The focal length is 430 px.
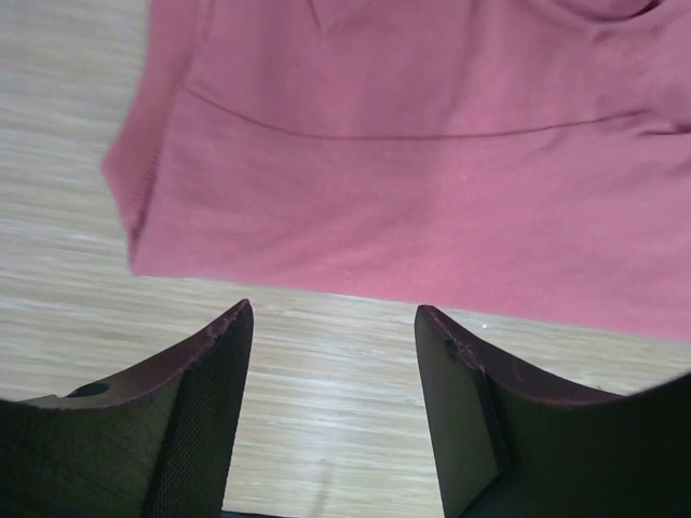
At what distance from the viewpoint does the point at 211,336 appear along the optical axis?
11.2 cm

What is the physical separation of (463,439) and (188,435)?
5.9 cm

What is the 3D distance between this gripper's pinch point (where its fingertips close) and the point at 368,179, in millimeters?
93

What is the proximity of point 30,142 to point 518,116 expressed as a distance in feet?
0.799

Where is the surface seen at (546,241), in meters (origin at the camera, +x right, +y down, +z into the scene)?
(0.111, -0.011, 0.233)

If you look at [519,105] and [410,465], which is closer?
[519,105]

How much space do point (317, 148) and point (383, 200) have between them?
4.3 centimetres

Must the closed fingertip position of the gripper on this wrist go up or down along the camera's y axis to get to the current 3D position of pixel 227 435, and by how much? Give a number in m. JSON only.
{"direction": "down", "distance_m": 0.029}

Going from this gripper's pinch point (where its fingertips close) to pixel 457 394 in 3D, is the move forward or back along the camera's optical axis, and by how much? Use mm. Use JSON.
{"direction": "back", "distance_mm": 50}

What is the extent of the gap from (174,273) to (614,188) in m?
0.244

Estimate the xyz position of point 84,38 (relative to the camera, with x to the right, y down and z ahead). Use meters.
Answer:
(-0.120, -0.102, 0.192)

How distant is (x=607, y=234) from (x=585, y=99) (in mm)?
75

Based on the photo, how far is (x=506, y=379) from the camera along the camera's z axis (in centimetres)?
8.2

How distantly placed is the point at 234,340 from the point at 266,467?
0.736 ft

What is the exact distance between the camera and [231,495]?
31.8cm

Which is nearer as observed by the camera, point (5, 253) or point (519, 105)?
point (519, 105)

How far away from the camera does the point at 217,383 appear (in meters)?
0.105

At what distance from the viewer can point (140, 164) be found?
21.5cm

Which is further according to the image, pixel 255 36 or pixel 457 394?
pixel 255 36

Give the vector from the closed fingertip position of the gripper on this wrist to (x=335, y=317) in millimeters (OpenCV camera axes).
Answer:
(-3, 15, 104)

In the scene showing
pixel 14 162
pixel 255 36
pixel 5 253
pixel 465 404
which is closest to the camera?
pixel 465 404

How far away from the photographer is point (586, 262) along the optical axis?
0.783 ft

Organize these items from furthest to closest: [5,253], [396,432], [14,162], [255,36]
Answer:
1. [396,432]
2. [5,253]
3. [14,162]
4. [255,36]

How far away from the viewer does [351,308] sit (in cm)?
25.1

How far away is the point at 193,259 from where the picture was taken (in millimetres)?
237

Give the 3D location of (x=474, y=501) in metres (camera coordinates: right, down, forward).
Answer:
(0.027, 0.050, 0.087)

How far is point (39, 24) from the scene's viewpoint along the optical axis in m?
0.190
